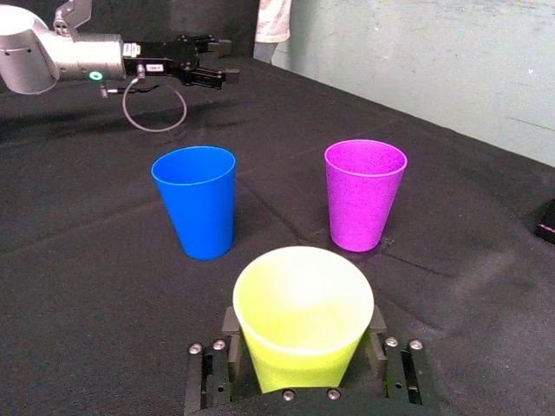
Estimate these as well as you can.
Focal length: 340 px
Query: What does the purple cup located at (364, 195) measure lengthwise? Roughly is fine.
Result: ~4 inches
Query: Any idea how wide the purple cup located at (364, 195) is? Roughly is fine.
Result: ~2 inches
Query: I want to know how far the purple cup located at (364, 195) is from the camera. Roughly is fine.
Result: ~10 inches
Query: Between the yellow-green cup located at (303, 303) and the blue cup located at (200, 204), which is nearer the lens?
Result: the yellow-green cup
